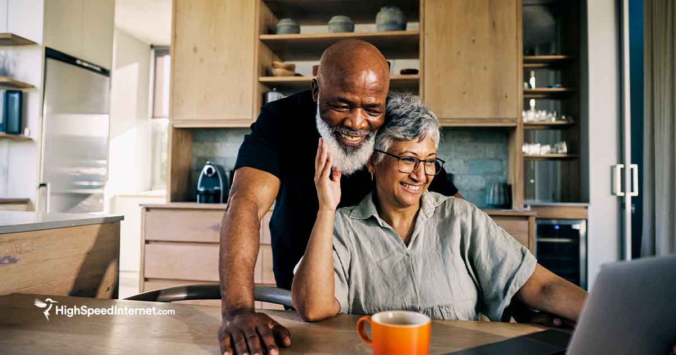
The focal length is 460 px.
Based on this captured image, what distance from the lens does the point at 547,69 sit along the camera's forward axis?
4.31 meters

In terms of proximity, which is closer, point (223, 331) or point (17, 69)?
point (223, 331)

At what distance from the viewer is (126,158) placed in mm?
5848

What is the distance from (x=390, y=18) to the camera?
3285 mm

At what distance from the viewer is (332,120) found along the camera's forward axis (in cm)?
143

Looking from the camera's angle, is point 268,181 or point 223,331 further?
point 268,181

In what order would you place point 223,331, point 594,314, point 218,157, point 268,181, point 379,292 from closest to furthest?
point 594,314 → point 223,331 → point 379,292 → point 268,181 → point 218,157

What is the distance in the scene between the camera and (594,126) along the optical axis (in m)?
3.79

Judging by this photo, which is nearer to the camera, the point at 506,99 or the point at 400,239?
the point at 400,239

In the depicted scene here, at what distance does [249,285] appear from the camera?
3.56ft

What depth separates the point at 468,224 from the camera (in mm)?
1290

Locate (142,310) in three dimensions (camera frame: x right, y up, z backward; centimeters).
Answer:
(-47, -32, -109)

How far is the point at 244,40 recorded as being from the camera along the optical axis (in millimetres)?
3449

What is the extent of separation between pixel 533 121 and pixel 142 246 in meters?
3.35

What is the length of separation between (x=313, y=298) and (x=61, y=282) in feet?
3.14

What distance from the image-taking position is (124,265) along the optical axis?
5.57m

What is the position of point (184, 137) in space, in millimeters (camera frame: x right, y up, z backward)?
(-1258, 325, -3742)

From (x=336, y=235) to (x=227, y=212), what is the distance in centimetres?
33

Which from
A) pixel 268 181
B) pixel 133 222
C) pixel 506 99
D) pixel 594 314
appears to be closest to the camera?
pixel 594 314

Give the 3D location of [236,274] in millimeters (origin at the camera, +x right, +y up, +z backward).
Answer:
(-249, -238, -1118)

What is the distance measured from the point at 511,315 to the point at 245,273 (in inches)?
27.8

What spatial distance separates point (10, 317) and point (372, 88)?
41.9 inches

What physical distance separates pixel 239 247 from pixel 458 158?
2717 mm
